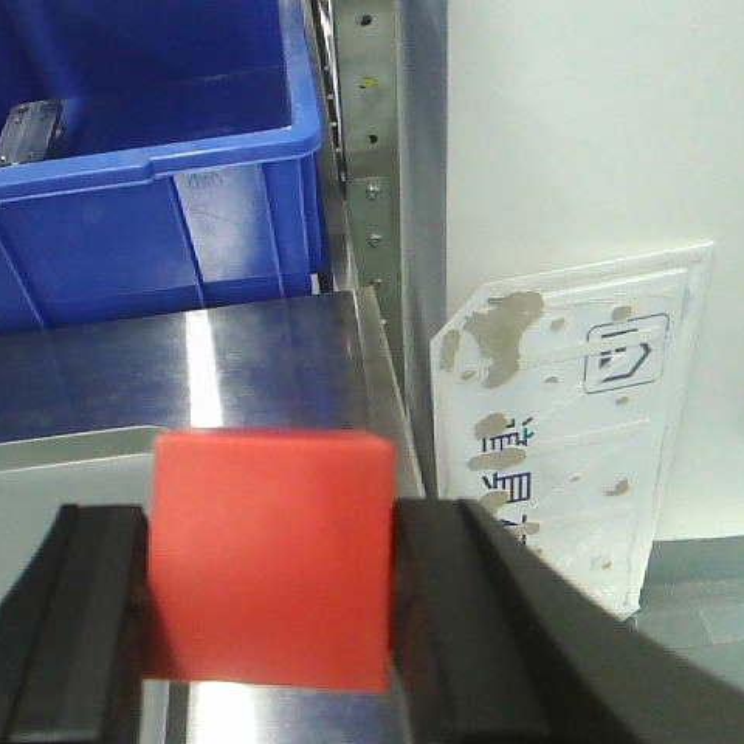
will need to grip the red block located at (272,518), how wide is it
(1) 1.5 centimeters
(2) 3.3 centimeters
2
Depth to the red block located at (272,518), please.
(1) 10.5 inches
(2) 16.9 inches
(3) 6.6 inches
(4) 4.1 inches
4
